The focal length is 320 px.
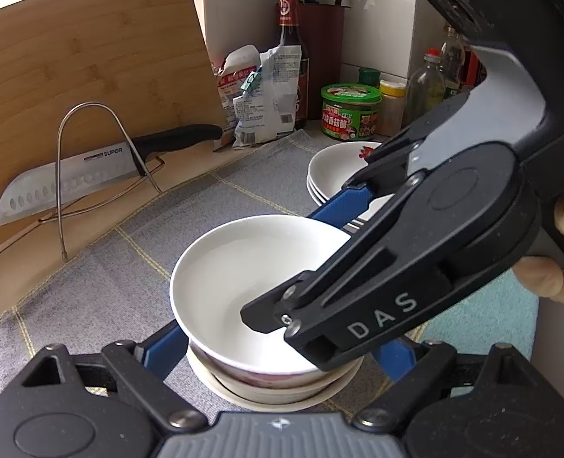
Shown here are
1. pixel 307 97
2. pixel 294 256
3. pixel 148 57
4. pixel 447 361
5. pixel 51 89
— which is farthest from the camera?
pixel 307 97

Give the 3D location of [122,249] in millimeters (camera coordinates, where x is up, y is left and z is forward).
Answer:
(-20, 170, 314)

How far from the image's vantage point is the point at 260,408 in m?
0.145

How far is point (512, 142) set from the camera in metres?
0.067

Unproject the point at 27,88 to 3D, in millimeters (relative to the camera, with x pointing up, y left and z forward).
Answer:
(152, 264, 234)

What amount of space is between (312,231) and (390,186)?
0.055m

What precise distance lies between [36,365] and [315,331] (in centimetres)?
8.4

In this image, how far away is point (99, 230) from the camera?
13.29 inches

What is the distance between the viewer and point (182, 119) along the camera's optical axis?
15.20 inches

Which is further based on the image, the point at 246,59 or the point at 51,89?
the point at 246,59

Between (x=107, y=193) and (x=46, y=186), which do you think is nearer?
(x=46, y=186)

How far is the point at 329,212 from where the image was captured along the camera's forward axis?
194mm

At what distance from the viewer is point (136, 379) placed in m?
0.073

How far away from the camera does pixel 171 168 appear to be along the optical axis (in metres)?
0.446

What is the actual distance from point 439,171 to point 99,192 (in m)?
0.390

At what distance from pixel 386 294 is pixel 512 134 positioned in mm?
57

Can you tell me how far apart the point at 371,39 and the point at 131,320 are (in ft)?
1.970

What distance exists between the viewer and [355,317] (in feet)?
0.260

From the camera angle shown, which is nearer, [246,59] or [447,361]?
[447,361]

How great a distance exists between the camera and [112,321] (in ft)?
0.800

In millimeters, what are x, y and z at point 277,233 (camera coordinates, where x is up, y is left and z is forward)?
(-3, 3, 202)

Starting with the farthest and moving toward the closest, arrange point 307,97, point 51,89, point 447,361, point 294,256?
point 307,97
point 51,89
point 294,256
point 447,361

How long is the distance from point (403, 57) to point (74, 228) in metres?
0.596
